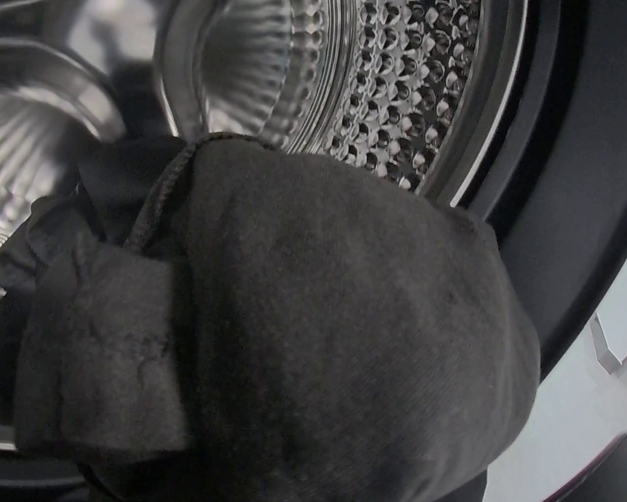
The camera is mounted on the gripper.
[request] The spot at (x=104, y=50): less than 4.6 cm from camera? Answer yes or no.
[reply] no
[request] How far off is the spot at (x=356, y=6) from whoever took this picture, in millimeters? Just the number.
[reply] 215
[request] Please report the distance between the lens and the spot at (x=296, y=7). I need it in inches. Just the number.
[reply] 8.1
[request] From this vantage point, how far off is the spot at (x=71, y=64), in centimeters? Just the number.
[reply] 10.7
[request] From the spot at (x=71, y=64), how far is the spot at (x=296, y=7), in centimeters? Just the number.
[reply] 22.5
